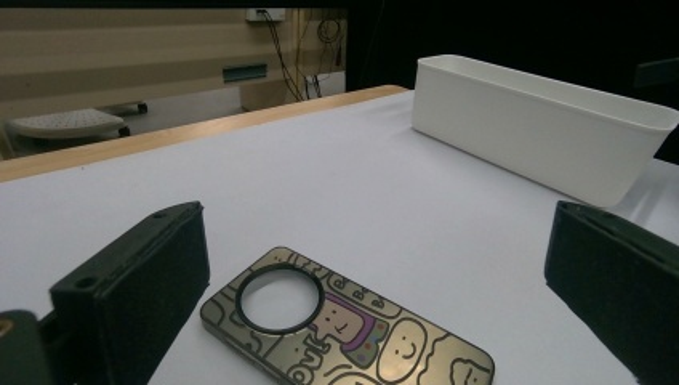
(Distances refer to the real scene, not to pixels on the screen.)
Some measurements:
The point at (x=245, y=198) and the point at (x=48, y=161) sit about 0.240 meters from each other.
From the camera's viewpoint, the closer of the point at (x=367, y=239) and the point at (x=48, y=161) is the point at (x=367, y=239).
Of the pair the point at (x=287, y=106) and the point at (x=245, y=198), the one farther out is the point at (x=287, y=106).
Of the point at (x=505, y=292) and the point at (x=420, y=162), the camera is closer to the point at (x=505, y=292).
